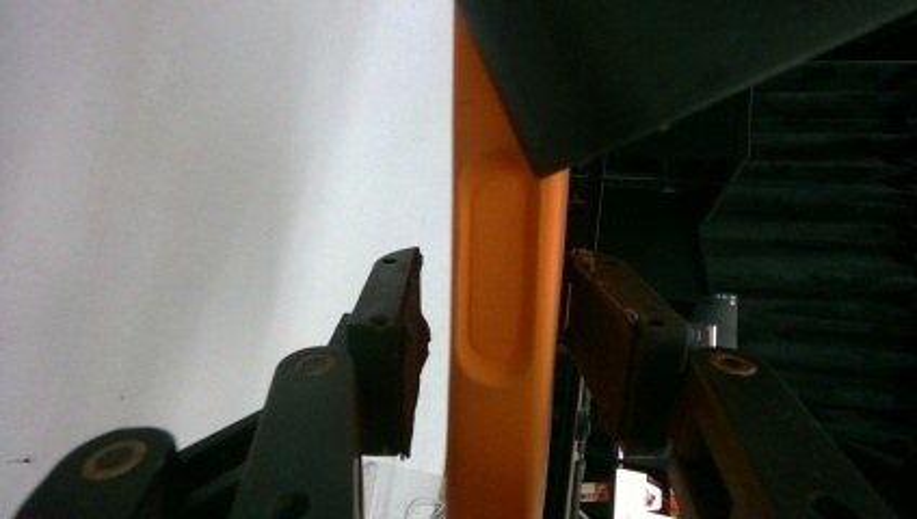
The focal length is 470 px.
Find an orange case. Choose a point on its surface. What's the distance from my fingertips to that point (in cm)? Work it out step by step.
Where the fingertips would meet: at (494, 286), depth ≈ 11.2 cm
Orange case: at (487, 290), depth ≈ 6.7 cm
Forward = object depth - fingertip depth = 6.7 - 11.2 = -4.5 cm
Right of the fingertips ≈ -0.5 cm
Down from the fingertips ≈ -0.2 cm
Total distance = sqrt(forward^2 + right^2 + down^2) = sqrt((-4.5)^2 + (-0.5)^2 + (-0.2)^2) = 4.5 cm
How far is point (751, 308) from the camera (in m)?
1.914
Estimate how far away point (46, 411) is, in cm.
12.8
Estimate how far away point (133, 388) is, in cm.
15.1
